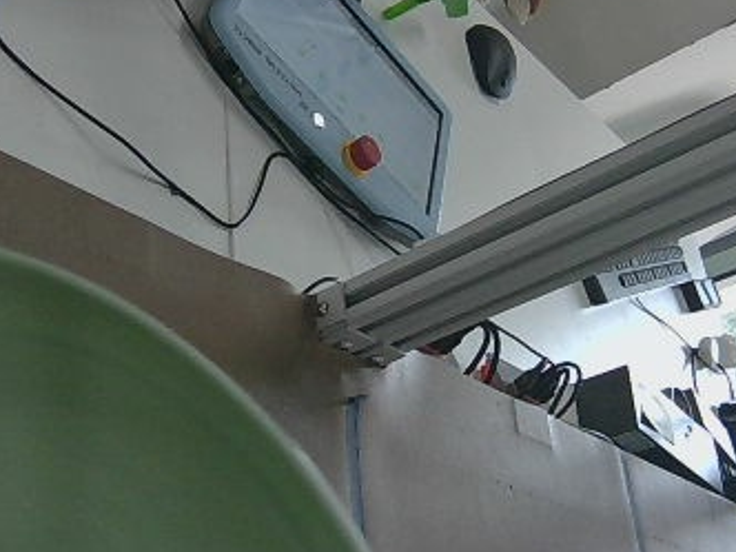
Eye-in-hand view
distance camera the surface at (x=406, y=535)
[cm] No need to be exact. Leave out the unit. 63
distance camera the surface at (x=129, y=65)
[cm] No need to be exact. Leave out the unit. 75
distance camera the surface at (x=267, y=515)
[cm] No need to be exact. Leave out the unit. 20
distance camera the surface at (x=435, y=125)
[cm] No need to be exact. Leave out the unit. 107
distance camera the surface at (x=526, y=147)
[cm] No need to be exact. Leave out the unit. 133
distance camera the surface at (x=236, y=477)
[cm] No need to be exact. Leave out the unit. 20
